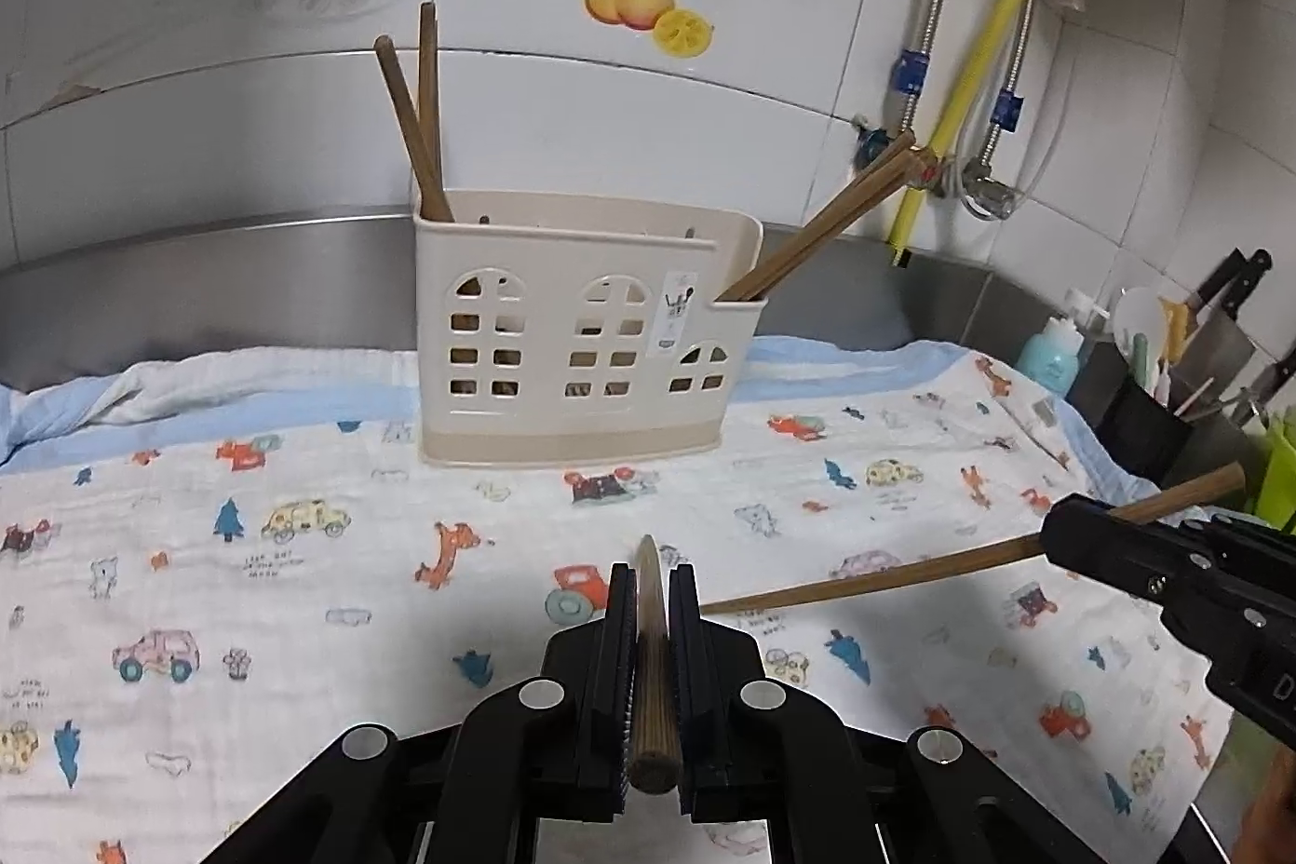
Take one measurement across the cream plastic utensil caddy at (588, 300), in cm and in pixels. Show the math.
True size ≈ 15.4 cm
Edges: (588, 196), (588, 462)
Size in pixels = 462 − 196 = 266 px
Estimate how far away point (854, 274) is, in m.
0.511
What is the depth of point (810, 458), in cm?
39.2
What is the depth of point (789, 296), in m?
0.495
